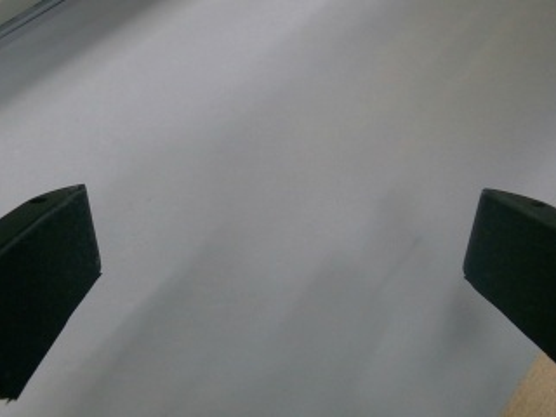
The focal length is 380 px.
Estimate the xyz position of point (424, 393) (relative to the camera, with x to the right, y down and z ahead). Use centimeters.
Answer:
(4.1, 5.2, 10.9)

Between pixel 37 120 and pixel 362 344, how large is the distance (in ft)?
0.505

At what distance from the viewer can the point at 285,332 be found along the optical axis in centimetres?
11.6

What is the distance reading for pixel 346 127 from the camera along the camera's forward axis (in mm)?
151

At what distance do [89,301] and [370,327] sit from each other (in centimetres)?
9.0

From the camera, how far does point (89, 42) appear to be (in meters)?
0.174

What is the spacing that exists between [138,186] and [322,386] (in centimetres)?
9.3

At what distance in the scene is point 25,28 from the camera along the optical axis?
178 mm

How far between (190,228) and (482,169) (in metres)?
0.109

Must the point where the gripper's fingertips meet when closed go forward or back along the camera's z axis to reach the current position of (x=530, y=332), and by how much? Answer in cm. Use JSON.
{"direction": "back", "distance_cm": 3.5}

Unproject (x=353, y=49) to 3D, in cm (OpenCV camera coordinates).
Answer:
(3.4, -7.1, 17.1)

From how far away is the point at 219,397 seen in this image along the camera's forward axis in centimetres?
10.7

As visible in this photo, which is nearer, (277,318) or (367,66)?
(277,318)

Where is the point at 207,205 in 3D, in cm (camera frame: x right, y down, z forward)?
(-2.6, -0.1, 13.5)

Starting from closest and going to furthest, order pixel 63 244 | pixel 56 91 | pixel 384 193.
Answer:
pixel 63 244
pixel 384 193
pixel 56 91

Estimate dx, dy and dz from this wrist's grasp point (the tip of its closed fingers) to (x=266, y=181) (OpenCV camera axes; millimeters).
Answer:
(-7, -12, 28)

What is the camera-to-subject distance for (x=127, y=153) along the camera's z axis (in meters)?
0.145

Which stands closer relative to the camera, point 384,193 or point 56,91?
point 384,193

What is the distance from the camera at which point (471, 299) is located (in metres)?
0.121

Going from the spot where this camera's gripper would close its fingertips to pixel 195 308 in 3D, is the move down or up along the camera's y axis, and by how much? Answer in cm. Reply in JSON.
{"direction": "down", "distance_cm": 3.0}

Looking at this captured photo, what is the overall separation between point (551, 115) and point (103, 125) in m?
0.180

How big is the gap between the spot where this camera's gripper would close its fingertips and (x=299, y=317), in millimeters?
32

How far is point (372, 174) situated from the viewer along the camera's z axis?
0.141 meters

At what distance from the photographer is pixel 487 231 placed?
3.40 inches

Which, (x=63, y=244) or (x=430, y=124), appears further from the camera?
(x=430, y=124)

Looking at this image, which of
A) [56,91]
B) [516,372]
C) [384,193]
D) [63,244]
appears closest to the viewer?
[63,244]

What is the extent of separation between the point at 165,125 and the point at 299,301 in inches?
3.46
